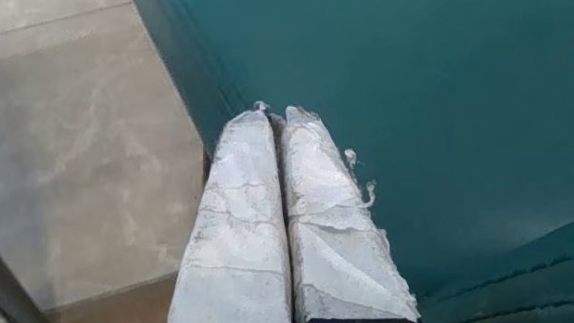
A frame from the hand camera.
The vector from point [80, 256] to the teal stool @ [506, 5] has a length of 70.6 cm.
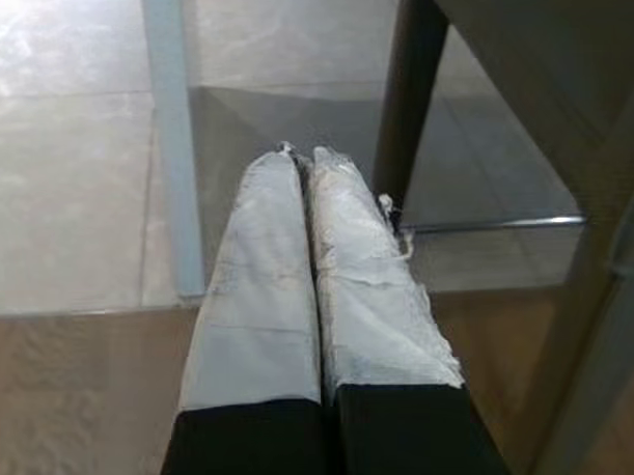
The vector from the grey stool @ [621, 33] to point [376, 62] has a length of 110.9 cm.
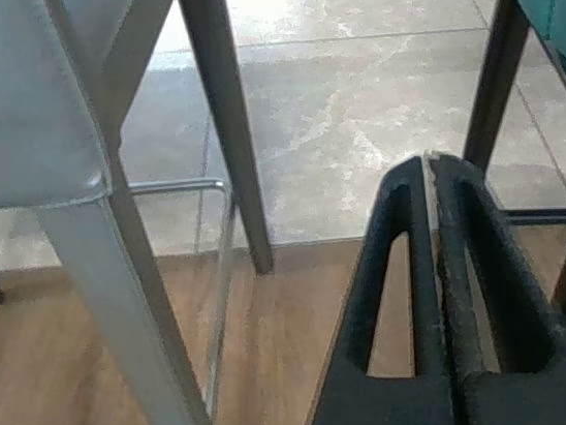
The vector from point [447, 1] to point [367, 65] has a length of 32.6 cm.
